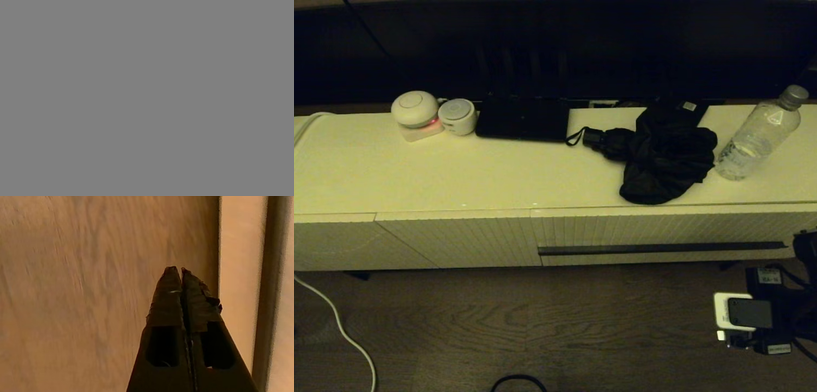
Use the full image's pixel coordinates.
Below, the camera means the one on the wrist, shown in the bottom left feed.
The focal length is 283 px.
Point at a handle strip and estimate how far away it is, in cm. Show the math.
Position in the image: (268, 266)
Endpoints: (261, 265), (282, 267)
Size in the image = sqrt((282 - 261)**2 + (267 - 265)**2) = 21 px
True size ~ 2.4 cm
Distance from the camera = focal length * true size / size in the image = 283 * 2.4 / 21 = 32.3 cm
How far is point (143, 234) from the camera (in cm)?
53.2
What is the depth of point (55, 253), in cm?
50.2
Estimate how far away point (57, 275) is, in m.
0.517
